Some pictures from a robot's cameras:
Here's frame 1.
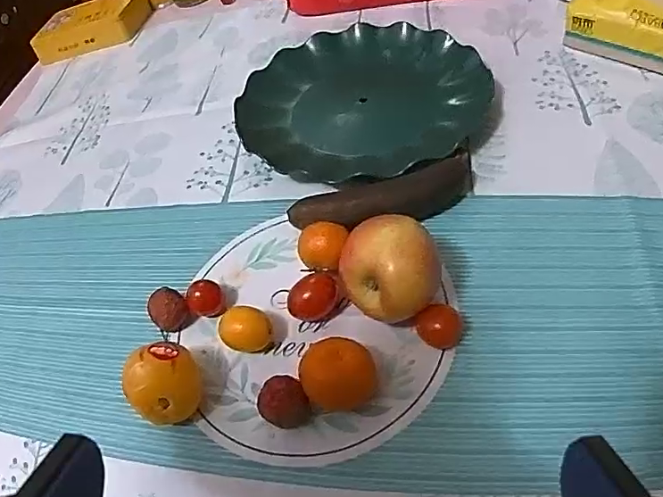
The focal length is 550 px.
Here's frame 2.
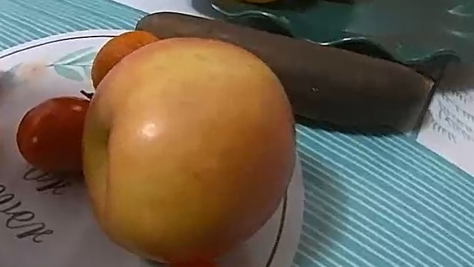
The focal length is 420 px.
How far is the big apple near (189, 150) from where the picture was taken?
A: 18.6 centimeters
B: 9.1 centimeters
B
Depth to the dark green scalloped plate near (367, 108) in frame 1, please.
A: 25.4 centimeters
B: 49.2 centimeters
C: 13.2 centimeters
B
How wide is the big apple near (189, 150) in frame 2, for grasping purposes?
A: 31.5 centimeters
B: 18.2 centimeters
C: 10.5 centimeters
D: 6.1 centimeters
D
